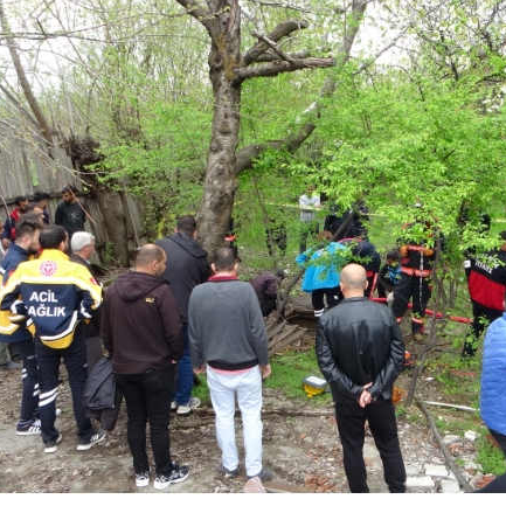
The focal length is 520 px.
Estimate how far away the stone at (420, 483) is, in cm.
384.0
